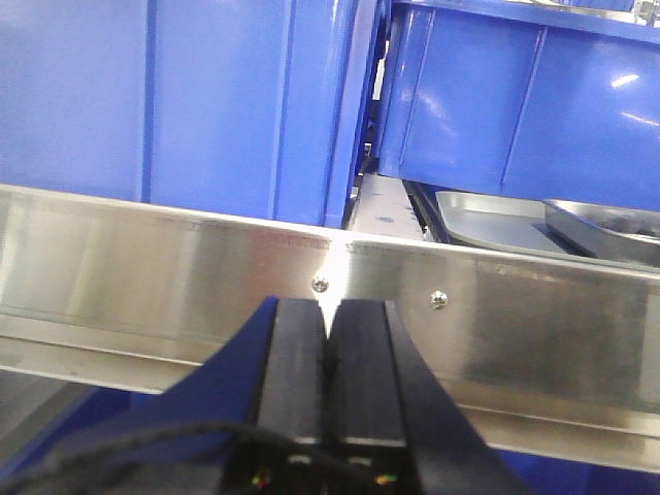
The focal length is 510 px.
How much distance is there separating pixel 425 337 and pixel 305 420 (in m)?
0.185

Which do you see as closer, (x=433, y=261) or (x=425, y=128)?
(x=433, y=261)

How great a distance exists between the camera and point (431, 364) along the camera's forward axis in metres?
0.254

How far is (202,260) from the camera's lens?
0.259 meters

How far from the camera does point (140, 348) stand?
26.7cm

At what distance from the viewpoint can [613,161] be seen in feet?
1.689

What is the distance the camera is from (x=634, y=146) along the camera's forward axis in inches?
20.27

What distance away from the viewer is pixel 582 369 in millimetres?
248

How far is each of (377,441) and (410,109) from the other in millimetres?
474

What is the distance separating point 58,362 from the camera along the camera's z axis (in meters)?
0.272

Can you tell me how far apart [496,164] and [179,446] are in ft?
1.655

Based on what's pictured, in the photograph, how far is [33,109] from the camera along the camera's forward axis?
11.46 inches

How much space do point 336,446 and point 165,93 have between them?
0.830 feet

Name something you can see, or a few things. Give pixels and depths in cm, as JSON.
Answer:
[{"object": "brushed-steel rail", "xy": [156, 268], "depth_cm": 26.0}, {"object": "shallow polished-steel silver trays", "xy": [536, 221], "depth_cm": 46.9}]

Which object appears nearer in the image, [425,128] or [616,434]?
[616,434]

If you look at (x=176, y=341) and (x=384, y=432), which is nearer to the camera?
(x=384, y=432)

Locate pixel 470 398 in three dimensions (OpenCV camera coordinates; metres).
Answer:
(0.076, 0.088, 0.256)

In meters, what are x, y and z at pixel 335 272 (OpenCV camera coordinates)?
(0.009, 0.025, 0.260)
